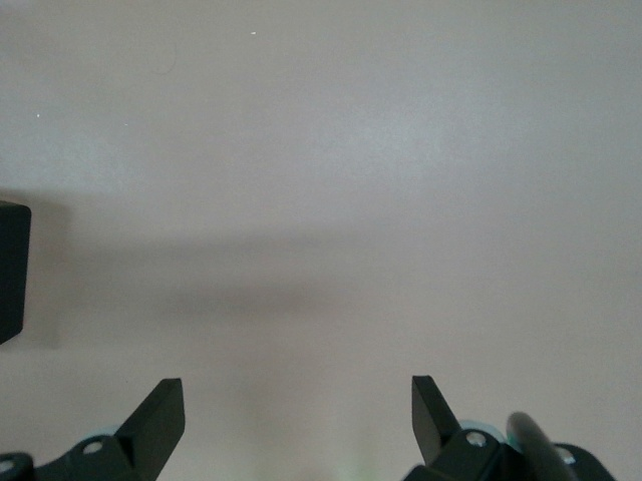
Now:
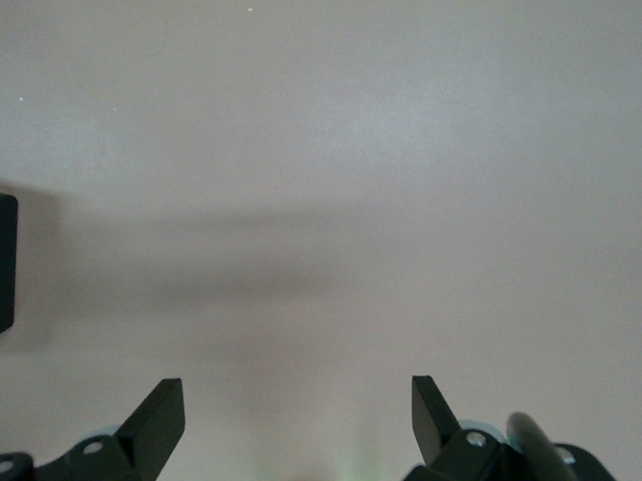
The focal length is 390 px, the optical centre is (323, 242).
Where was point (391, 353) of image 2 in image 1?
[388, 356]
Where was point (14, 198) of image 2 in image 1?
[28, 209]
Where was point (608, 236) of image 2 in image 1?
[592, 243]
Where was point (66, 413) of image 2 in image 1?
[71, 418]
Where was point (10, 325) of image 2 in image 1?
[19, 330]
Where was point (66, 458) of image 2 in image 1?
on the gripper
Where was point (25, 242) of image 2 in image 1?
[37, 249]
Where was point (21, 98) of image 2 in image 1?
[38, 114]
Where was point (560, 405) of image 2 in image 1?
[552, 407]
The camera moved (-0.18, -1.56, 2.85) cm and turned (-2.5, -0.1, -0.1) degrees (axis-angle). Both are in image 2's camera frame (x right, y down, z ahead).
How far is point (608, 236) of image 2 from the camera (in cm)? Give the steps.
Match in image 1: (592, 243)
Lens distortion: small
With the camera's turn undone = (592, 243) rotated by (2.5, 0.1, 0.1) degrees = (593, 226)
Disparity in x = 593 − 608 = -15 px
Pixels from centre = 593 − 323 = 270 px
Depth = (focal length × move right − pixels from centre × move ahead) / disparity = (390 × (-0.18) − 270 × 2.85) / (-15) = (-70.2 − 769.5) / (-15) = -839.7 / (-15) = 56.0 cm
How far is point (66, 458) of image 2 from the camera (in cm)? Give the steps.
Match in image 1: it moves with the camera, so can't triangulate
Estimated depth ≈ 10.0 cm
